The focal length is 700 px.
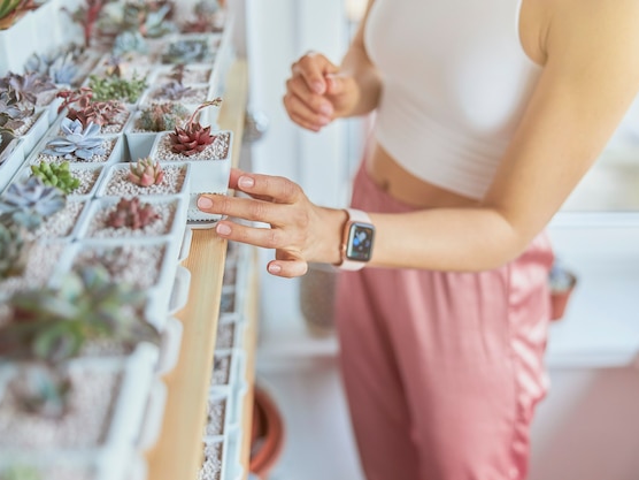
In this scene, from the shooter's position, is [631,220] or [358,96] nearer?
[358,96]

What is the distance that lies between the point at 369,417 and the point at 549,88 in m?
0.62

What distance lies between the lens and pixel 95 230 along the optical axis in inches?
19.2

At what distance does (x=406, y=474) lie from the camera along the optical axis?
3.65 feet

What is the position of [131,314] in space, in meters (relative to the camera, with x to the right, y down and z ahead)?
(-0.11, 0.04, 0.41)

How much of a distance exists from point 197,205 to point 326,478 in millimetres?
995

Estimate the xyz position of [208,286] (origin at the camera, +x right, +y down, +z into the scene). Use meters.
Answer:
(-0.08, 0.03, 0.53)

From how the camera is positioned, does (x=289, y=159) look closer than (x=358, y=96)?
No

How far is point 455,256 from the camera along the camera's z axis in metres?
0.74

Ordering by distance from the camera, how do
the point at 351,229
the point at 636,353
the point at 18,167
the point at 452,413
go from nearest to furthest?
the point at 18,167 < the point at 351,229 < the point at 452,413 < the point at 636,353

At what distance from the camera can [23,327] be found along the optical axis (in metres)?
0.38

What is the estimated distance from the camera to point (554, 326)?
1.33 meters

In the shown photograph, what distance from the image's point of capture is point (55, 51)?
2.73ft

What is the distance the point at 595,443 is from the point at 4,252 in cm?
122

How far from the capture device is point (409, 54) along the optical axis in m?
0.84

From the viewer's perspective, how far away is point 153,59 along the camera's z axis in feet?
2.79

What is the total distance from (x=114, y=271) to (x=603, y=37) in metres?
0.49

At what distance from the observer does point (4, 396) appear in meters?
0.36

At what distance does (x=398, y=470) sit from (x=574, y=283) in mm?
483

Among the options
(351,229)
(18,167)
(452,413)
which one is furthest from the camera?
(452,413)

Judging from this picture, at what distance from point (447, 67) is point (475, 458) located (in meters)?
0.50

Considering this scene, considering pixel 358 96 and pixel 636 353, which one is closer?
pixel 358 96

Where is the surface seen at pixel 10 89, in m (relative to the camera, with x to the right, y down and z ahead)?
(-0.30, -0.14, 0.67)
